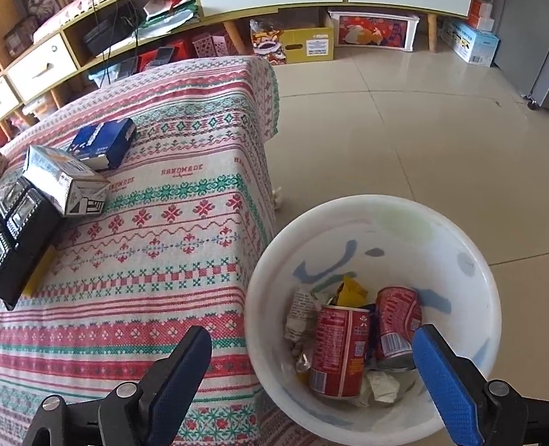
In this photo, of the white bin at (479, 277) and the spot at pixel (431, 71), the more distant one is the spot at pixel (431, 71).
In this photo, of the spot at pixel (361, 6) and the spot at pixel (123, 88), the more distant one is the spot at pixel (361, 6).
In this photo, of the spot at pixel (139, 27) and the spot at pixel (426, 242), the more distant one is the spot at pixel (139, 27).
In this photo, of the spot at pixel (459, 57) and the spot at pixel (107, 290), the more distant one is the spot at pixel (459, 57).
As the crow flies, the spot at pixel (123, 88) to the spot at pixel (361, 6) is 893mm.
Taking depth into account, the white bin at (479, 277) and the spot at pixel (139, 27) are 1164mm apart.
